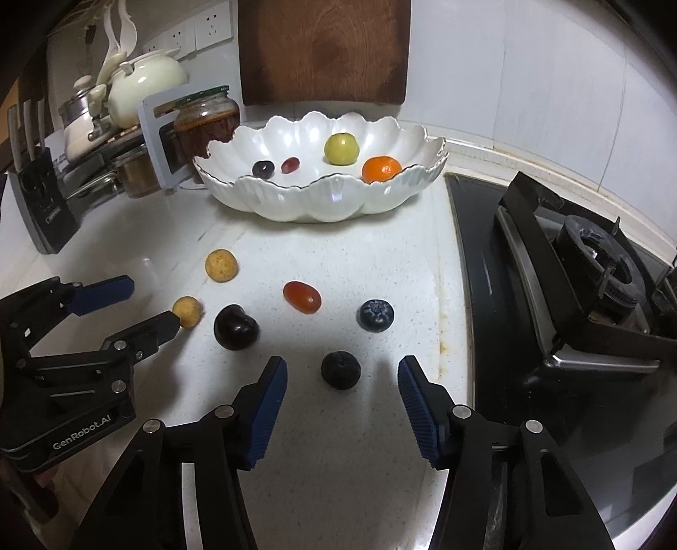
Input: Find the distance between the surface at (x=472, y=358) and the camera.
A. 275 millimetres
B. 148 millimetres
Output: B
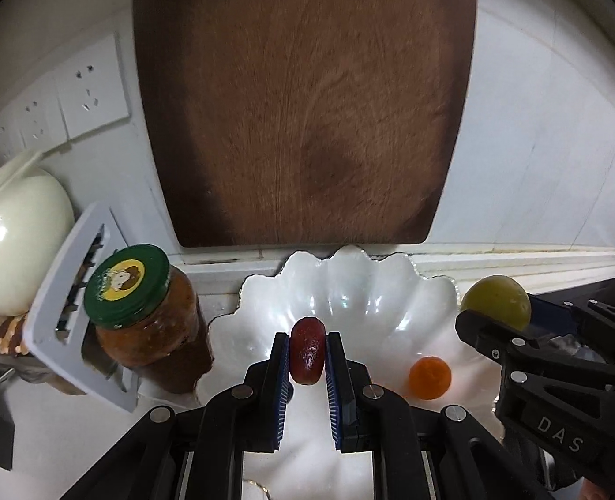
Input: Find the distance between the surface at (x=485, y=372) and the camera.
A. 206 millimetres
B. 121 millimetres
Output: A
